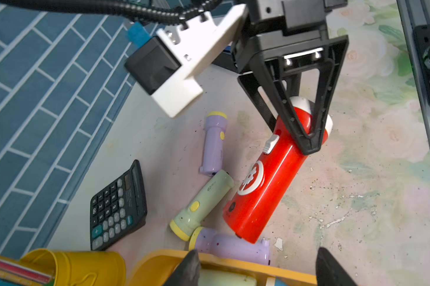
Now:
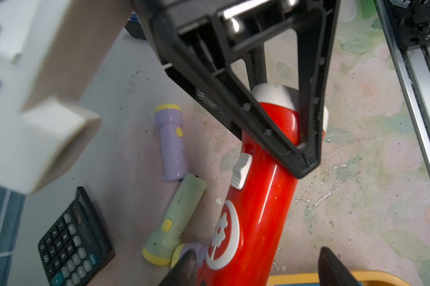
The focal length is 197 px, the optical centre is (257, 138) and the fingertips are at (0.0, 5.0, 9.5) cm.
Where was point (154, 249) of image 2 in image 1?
[180, 222]
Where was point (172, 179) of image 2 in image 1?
[207, 171]
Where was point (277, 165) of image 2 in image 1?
[293, 145]
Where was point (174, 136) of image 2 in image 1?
[217, 138]
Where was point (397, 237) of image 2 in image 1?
[405, 278]
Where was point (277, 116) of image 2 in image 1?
[300, 114]
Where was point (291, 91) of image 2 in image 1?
[311, 103]
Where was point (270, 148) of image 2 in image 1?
[292, 129]
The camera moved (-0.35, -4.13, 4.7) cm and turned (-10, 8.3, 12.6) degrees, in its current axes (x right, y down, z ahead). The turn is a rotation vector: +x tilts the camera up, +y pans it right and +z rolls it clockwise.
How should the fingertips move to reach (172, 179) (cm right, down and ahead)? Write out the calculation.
Match in image 1: (207, 171)
Lens distortion: small
With the camera's turn undone = (207, 171) rotated by (10, -8.3, -12.6) degrees = (182, 151)
Disparity in y = 151 - 179 = -28 px
Pixels from centre = 151 - 138 = 13 px
Depth = (focal length * move down - pixels from centre * move ahead) / disparity = (197 * (-4.13) - 13 * 4.7) / (-28) = (-813.61 - 61.1) / (-28) = -874.71 / (-28) = 31.2 cm
Right of the camera ~ -13.5 cm
Down from the camera ~ 6.0 cm
From the fingertips = (right, down, depth) - fingertips = (-13.5, 6.0, 31.2) - (0.0, 5.0, 9.5) = (-13.5, 1.0, 21.7) cm
Between the fingers? no
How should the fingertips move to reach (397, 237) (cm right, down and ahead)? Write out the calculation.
Match in image 1: (405, 278)
Lens distortion: small
With the camera's turn undone = (405, 278) rotated by (10, -8.3, -12.6) degrees = (373, 196)
Disparity in y = 196 - 237 = -41 px
Pixels from centre = 196 - 138 = 58 px
Depth = (focal length * move down - pixels from centre * move ahead) / disparity = (197 * (-4.13) - 58 * 4.7) / (-41) = (-813.61 - 272.6) / (-41) = -1086.21 / (-41) = 26.5 cm
Right of the camera ~ 18.8 cm
Down from the camera ~ 12.5 cm
From the fingertips = (right, down, depth) - fingertips = (18.8, 12.5, 26.5) - (0.0, 5.0, 9.5) = (18.8, 7.5, 17.0) cm
Between the fingers? no
